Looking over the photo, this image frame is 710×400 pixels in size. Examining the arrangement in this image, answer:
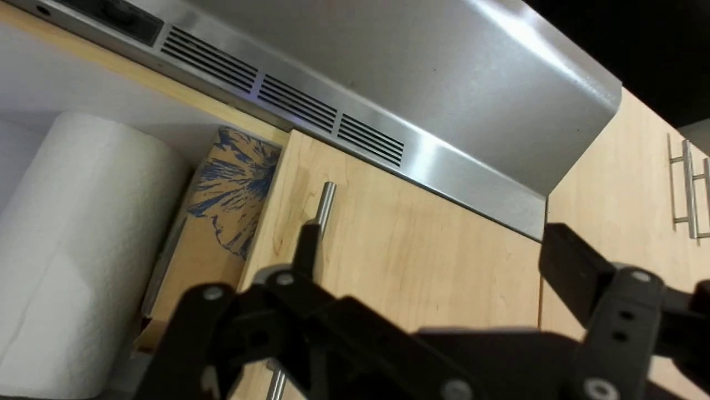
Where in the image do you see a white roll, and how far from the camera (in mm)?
(89, 244), 424 mm

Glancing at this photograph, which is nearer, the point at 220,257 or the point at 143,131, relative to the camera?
the point at 220,257

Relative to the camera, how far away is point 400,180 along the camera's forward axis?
45.8 cm

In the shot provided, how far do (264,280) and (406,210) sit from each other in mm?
345

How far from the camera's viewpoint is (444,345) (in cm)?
9.2

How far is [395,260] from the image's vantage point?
0.43 meters

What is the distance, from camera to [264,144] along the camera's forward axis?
0.42 metres

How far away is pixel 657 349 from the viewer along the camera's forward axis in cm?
11.3

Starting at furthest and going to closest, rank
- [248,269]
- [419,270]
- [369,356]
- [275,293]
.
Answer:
[419,270], [248,269], [275,293], [369,356]

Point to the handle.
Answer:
(329,203)

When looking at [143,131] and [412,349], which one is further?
[143,131]

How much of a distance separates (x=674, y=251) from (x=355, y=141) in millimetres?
659

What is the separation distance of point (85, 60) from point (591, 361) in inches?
16.18

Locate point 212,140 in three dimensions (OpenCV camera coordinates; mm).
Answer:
(-157, -65, 440)

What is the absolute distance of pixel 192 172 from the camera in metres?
0.52

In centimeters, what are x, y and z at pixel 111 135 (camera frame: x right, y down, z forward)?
(-27.2, -7.2, 44.9)

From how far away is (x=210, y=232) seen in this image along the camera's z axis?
0.37 m

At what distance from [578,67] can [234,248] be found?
1.297 feet

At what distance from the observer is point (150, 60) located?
357 millimetres
